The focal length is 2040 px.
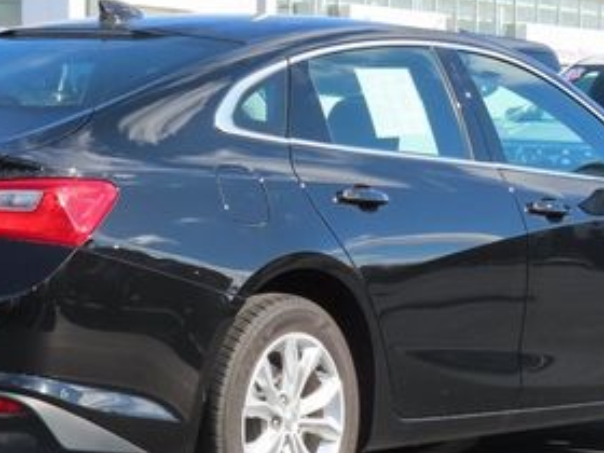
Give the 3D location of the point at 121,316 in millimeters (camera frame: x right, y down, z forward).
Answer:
(-491, 244, 5553)

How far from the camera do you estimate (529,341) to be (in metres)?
6.91

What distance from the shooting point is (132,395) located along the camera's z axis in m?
5.58

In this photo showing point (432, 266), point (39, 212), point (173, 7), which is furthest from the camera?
point (173, 7)

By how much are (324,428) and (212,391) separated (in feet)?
1.72

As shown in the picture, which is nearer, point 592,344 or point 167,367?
point 167,367

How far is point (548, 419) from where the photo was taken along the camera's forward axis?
7114mm

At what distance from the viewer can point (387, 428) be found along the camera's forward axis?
6.42 m

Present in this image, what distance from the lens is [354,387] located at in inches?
246

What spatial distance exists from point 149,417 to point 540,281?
1.86 metres

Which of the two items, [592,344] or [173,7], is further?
[173,7]

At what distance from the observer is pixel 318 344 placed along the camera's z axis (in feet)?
20.0

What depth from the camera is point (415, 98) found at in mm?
6816

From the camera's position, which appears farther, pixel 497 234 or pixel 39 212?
pixel 497 234

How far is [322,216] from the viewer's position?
614cm

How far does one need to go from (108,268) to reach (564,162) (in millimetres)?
2367

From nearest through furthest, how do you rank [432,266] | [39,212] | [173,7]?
[39,212] → [432,266] → [173,7]

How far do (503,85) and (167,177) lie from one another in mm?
1851

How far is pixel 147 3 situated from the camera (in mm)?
69784

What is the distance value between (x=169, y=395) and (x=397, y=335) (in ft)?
3.28

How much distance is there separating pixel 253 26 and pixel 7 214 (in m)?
1.47

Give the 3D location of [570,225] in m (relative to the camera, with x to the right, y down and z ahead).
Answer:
(0.93, 0.00, 7.13)

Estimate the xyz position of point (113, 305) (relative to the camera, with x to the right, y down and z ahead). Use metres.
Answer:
(-0.51, 0.21, 5.54)
